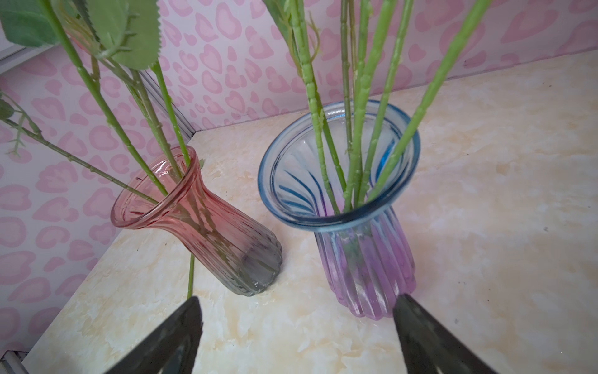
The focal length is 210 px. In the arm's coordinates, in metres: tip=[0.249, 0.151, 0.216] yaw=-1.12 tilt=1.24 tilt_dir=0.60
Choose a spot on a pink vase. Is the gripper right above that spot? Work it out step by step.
Pink vase: at (235, 247)
Going straight down, the gripper lands at: (367, 356)
Gap right in the image ≈ -0.127 m
Gap up in the image ≈ 0.103 m
Image right, in the arm's axes = (cos(yaw), sin(yaw)) = (cos(-1.12), sin(-1.12)) = (0.436, -0.900)
Image up, in the arm's axes = (-sin(yaw), cos(yaw)) = (0.900, 0.436)
Move = gap right × image right + gap up × image up = -0.127 × (0.436, -0.900) + 0.103 × (0.900, 0.436) = (0.037, 0.159) m
Target = tip + move = (0.249, 0.151) + (0.037, 0.159) = (0.286, 0.310) m
Length of the move = √(0.037² + 0.159²) = 0.163 m
Lined up (within 0.02 m)? 0.163 ≥ 0.02, so no
